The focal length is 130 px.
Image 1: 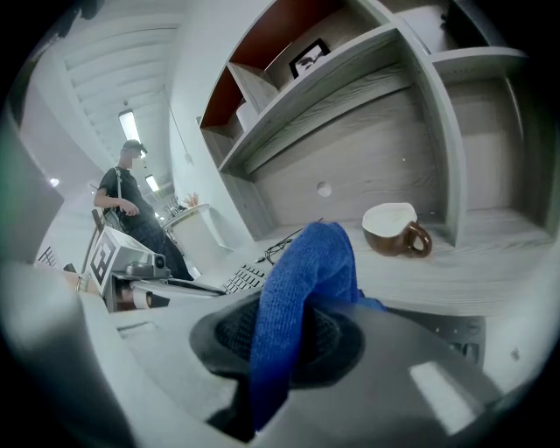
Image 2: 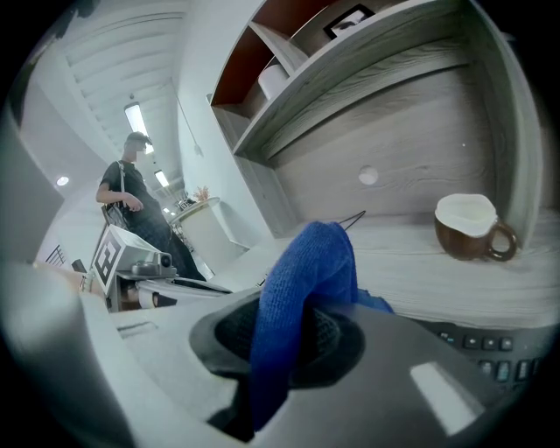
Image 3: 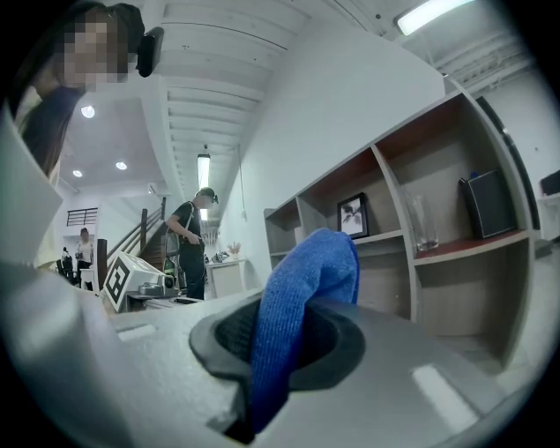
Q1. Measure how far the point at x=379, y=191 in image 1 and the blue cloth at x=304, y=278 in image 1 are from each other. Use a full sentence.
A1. A straight line from the point at x=379, y=191 in image 1 to the blue cloth at x=304, y=278 in image 1 would be 33.1 centimeters long.

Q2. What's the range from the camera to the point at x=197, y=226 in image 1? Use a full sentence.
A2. Seen from the camera, the point at x=197, y=226 in image 1 lies at a depth of 103.2 centimeters.

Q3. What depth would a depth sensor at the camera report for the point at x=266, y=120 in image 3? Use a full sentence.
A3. The point at x=266, y=120 in image 3 lies at roughly 112.1 centimeters from the camera.

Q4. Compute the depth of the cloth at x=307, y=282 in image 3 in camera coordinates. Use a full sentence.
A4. The camera sees the cloth at x=307, y=282 in image 3 at a depth of 7.8 centimeters.

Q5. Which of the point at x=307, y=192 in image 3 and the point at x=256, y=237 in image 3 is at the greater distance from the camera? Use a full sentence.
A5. Of the point at x=307, y=192 in image 3 and the point at x=256, y=237 in image 3, the camera is farther from the point at x=256, y=237 in image 3.

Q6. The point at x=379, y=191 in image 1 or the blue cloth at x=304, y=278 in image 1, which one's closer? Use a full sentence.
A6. The nearer to the camera, of the blue cloth at x=304, y=278 in image 1 and the point at x=379, y=191 in image 1, is the blue cloth at x=304, y=278 in image 1.

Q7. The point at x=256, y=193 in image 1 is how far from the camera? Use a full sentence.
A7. Relative to the camera, the point at x=256, y=193 in image 1 sits at a depth of 59.9 centimeters.

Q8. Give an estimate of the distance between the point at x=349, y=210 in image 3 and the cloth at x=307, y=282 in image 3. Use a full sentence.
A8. In the real scene, the point at x=349, y=210 in image 3 and the cloth at x=307, y=282 in image 3 are separated by 43.8 centimeters, point to point.

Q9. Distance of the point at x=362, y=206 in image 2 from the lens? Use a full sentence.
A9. From where the picture was taken, the point at x=362, y=206 in image 2 is about 33.1 centimeters away.

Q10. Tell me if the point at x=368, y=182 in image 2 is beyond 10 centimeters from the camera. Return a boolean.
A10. true

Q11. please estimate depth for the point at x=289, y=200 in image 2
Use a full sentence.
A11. The scene depth at the point at x=289, y=200 in image 2 is 52.4 centimeters.

